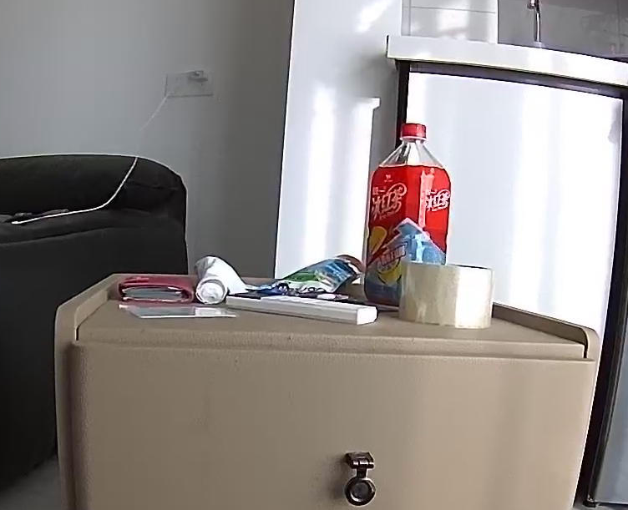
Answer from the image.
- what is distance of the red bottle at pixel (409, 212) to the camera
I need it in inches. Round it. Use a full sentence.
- The camera sees the red bottle at pixel (409, 212) at a depth of 27in.
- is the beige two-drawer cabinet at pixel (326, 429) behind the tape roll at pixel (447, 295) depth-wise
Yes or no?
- no
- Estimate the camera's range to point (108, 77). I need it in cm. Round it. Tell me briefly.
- From the lens, point (108, 77) is about 204cm away.
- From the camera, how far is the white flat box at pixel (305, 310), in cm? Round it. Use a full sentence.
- The white flat box at pixel (305, 310) has a depth from the camera of 53cm.
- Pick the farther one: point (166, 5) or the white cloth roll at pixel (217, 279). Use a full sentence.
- Of the pair point (166, 5) and the white cloth roll at pixel (217, 279), the one farther out is point (166, 5).
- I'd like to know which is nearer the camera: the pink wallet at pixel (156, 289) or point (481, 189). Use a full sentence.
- The nearer to the camera, of the pink wallet at pixel (156, 289) and point (481, 189), is the pink wallet at pixel (156, 289).
